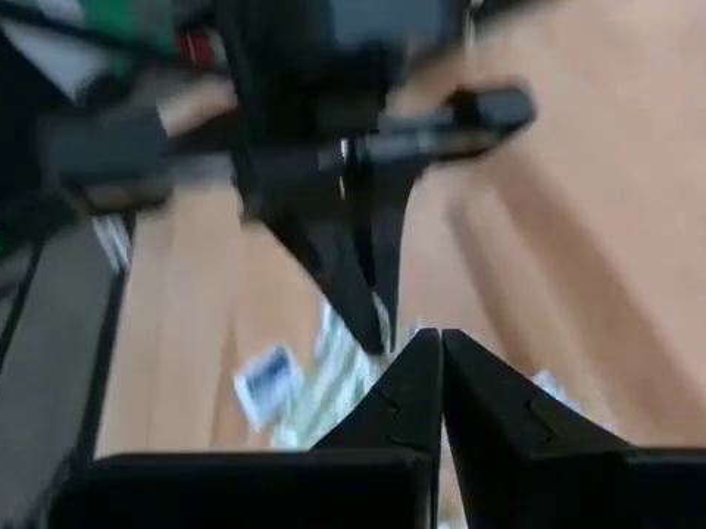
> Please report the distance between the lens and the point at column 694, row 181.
30.0 centimetres
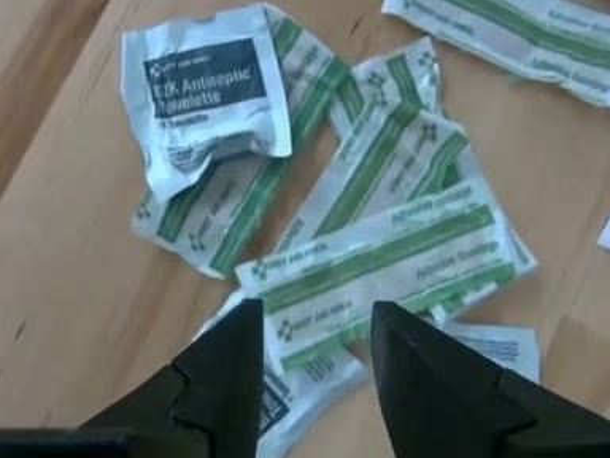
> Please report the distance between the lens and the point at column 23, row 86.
15.2 centimetres
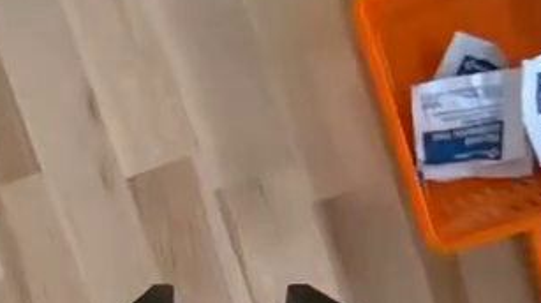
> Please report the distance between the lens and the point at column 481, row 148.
28.7 centimetres
